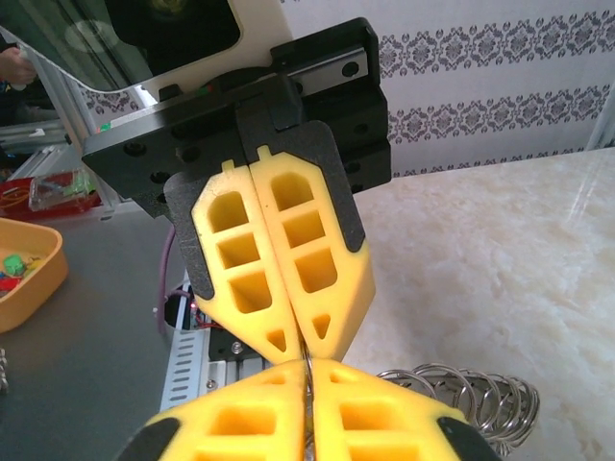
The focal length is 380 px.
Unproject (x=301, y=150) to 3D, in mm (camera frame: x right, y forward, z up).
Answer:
(-2, 107, 24)

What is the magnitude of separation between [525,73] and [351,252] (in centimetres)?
78.7

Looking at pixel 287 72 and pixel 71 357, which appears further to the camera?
pixel 71 357

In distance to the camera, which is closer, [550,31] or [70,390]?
[70,390]

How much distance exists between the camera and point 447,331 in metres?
0.45

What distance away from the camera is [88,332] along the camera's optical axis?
1.588 feet

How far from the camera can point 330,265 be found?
0.353ft

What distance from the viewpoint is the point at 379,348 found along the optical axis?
0.43 metres

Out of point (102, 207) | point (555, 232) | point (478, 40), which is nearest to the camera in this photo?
point (555, 232)

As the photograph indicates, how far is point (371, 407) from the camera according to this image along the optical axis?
0.07 meters

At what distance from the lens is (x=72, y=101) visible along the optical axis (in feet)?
2.02

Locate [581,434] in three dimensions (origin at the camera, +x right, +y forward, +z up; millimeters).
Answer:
(253, 345, -184)

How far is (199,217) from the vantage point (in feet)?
0.35

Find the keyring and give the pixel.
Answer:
[471, 396]

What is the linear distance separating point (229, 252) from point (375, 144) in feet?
0.25

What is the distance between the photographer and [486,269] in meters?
0.52

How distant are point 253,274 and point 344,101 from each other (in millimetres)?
74

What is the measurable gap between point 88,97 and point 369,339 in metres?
0.60
